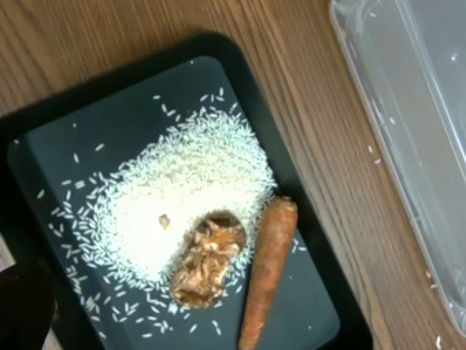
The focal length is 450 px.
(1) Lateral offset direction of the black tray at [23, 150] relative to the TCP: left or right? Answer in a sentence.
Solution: In the photo, the black tray at [23, 150] is found to the left of the gripper.
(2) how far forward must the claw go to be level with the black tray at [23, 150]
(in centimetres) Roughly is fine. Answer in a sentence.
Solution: Along the tool axis, the black tray at [23, 150] sits beyond the tool tip by 20 centimetres.
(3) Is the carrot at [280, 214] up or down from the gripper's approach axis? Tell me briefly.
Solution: It's down in the gripper's frame.
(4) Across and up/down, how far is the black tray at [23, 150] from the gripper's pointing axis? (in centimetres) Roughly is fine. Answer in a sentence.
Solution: It's 17 centimetres left and 8 centimetres down in the gripper's frame.
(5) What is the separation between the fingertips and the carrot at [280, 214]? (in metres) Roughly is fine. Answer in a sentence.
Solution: The carrot at [280, 214] is located 0.23 metres from the end effector's fingertips.
